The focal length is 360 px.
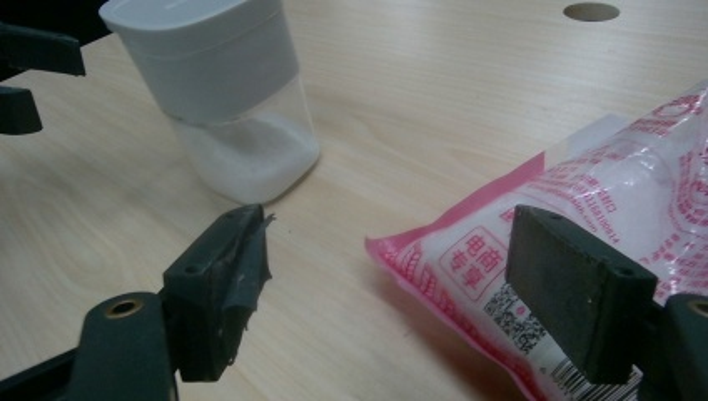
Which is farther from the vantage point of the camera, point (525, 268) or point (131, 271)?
point (131, 271)

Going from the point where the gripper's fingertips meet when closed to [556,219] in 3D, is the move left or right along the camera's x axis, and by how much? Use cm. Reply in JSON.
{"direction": "right", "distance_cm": 3.9}

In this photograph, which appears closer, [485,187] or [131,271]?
[485,187]

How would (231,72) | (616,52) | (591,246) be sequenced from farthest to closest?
(616,52) → (231,72) → (591,246)

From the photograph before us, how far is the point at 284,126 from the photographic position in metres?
0.21

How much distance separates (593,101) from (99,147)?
1.301ft

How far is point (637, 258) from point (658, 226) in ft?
0.06

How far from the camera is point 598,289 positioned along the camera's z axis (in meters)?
0.07

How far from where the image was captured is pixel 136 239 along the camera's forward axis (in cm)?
22.7

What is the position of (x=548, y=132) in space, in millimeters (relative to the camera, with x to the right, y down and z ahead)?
(134, -46, 248)

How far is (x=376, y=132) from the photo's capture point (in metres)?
0.27

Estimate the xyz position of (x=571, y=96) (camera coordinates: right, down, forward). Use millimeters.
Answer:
(165, -79, 273)

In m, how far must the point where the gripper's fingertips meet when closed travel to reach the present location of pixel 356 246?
0.09

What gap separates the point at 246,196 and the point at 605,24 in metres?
0.37

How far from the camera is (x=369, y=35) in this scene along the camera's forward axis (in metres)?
0.39

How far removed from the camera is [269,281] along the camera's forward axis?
0.19 m

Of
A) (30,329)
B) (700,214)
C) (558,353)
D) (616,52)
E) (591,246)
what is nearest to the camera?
(591,246)

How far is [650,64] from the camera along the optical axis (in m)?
0.29

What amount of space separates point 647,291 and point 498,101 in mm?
245

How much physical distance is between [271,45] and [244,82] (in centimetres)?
2.3

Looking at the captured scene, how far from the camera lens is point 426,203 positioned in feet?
0.71

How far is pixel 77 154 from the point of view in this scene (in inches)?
11.99

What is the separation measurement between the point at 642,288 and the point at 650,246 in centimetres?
8.7

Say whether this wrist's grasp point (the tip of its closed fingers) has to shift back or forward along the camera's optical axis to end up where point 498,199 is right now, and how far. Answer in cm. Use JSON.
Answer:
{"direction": "forward", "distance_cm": 4.3}

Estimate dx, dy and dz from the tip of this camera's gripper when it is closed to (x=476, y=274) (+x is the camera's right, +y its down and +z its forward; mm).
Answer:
(38, 22, 26)

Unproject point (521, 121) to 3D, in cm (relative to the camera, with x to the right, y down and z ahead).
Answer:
(12.1, -5.7, 26.0)
